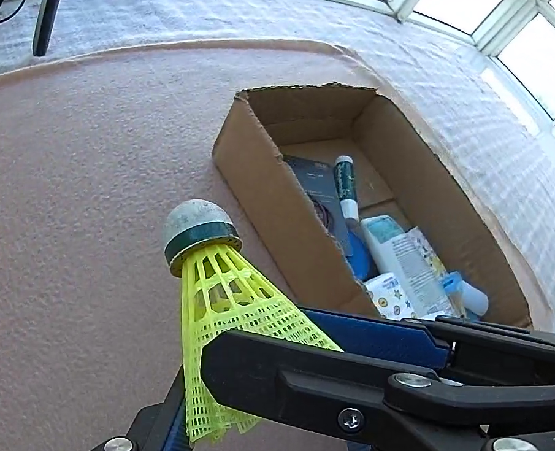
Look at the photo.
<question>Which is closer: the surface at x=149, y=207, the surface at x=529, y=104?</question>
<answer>surface at x=149, y=207</answer>
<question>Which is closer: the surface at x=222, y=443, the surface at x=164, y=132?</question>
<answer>surface at x=222, y=443</answer>
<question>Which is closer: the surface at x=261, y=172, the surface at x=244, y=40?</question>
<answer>surface at x=261, y=172</answer>
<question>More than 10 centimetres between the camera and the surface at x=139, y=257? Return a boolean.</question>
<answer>true</answer>
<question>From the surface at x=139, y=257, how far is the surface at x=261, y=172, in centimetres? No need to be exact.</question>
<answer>9</answer>
